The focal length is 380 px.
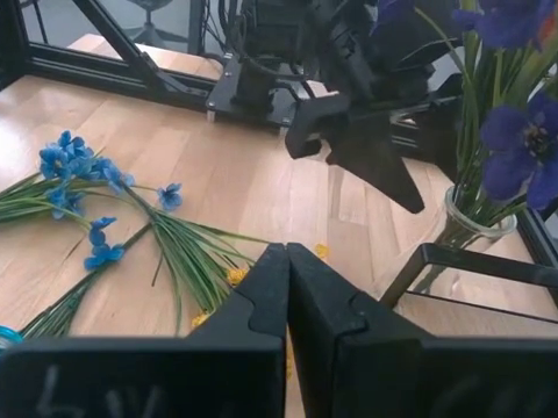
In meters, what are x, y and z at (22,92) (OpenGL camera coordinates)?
(-0.360, 0.165, -0.497)

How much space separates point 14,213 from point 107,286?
0.115 metres

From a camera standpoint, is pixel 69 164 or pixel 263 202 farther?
pixel 263 202

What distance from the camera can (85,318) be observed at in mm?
288

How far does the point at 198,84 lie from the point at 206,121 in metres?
0.079

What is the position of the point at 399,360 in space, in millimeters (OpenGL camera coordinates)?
(14, -18, -45)

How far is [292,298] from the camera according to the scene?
89 mm

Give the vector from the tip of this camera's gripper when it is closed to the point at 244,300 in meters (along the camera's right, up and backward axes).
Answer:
(-0.008, 0.001, 0.037)

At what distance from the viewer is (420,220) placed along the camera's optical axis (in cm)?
46.6

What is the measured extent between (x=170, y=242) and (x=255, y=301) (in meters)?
0.287

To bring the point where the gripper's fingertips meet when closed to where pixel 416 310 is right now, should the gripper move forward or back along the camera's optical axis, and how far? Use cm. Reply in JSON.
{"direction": "forward", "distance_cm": 7.0}

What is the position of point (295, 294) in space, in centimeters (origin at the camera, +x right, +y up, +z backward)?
(0.4, -2.0, -8.7)

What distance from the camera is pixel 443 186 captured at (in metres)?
0.525

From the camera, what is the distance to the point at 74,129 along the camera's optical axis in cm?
46.0

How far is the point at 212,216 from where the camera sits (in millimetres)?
399

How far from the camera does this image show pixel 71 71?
20.75 inches

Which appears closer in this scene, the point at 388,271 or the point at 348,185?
the point at 388,271

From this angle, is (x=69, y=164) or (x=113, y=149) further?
(x=113, y=149)

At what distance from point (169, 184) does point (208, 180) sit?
0.152 feet

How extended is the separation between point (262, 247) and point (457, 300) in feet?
0.716

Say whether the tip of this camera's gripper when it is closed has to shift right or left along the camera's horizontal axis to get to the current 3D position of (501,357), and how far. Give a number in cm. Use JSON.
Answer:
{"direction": "right", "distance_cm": 2.0}

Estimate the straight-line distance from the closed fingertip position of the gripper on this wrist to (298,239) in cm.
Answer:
29.2

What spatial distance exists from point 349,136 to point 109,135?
325 mm

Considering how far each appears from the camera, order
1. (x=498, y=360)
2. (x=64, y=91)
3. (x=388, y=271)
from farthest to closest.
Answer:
(x=64, y=91) → (x=388, y=271) → (x=498, y=360)

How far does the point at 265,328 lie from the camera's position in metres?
0.063

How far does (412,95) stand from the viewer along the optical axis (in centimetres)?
30.4

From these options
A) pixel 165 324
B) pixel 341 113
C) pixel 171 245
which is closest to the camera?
pixel 341 113
